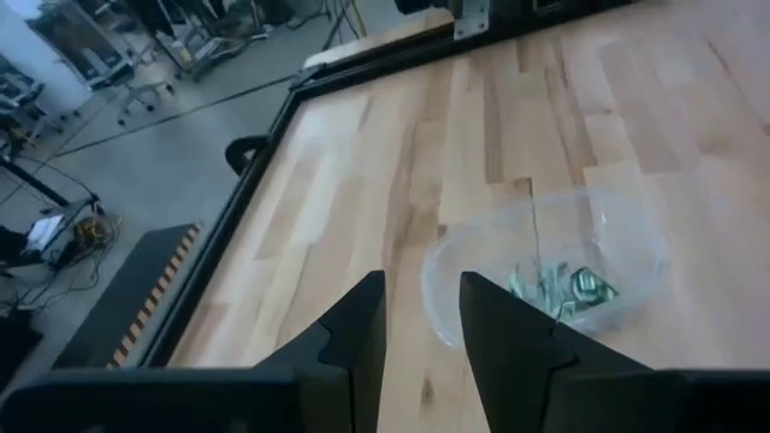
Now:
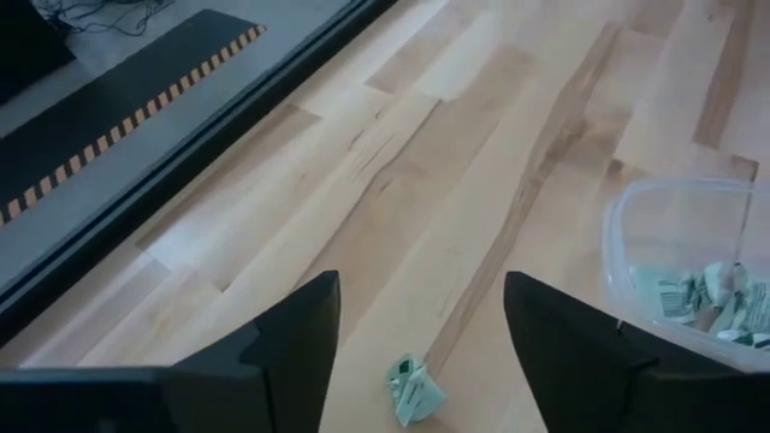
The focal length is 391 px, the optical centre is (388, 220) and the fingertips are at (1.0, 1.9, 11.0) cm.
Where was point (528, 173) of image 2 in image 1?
[385, 267]
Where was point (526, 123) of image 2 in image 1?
[373, 230]
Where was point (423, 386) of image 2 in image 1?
out of view
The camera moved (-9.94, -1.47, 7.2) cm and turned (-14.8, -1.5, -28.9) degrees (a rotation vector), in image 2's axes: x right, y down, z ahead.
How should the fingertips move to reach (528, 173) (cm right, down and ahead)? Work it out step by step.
Match in image 1: (385, 267)
Lens distortion: small
Corrected for the turn = (385, 267) rotated by (14.8, 1.5, 28.9) degrees = (398, 165)
Shift in x = 398 - 528 = -130 px
Pixels from centre = 398 - 388 = 10 px
Depth = (focal length · move right - pixels from centre · move ahead) / shift = (391 · (-9.94) - 10 · 7.2) / (-130) = (-3886.54 - 72) / (-130) = -3958.54 / (-130) = 30.5 cm
Right of the camera = (x - centre x) · depth / focal length = (528 - 388) · 30.5 / 391 = 10.9 cm
Down from the camera = (y - centre y) · depth / focal length = (173 - 220) · 30.5 / 391 = -3.7 cm
From the fingertips = (right, down, depth) - fingertips = (10.9, -3.7, 30.5) - (1.0, 1.9, 11.0) = (9.9, -5.6, 19.5) cm
Would the fingertips close on that exact spot? no
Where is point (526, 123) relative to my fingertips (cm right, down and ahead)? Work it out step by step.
Match in image 1: (373, 230)
Lens distortion: small
Corrected for the turn = (373, 230) rotated by (14.8, 1.5, 28.9) degrees = (405, 125)
Shift in x = 405 - 526 = -121 px
Pixels from centre = 405 - 388 = 17 px
Depth = (focal length · move right - pixels from centre · move ahead) / shift = (391 · (-9.94) - 17 · 7.2) / (-121) = (-3886.54 - 122.4) / (-121) = -4008.94 / (-121) = 33.1 cm
Right of the camera = (x - centre x) · depth / focal length = (526 - 388) · 33.1 / 391 = 11.7 cm
Down from the camera = (y - centre y) · depth / focal length = (123 - 220) · 33.1 / 391 = -8.2 cm
From the fingertips = (right, down, depth) - fingertips = (11.7, -8.2, 33.1) - (1.0, 1.9, 11.0) = (10.7, -10.1, 22.1) cm
Would the fingertips close on that exact spot? no
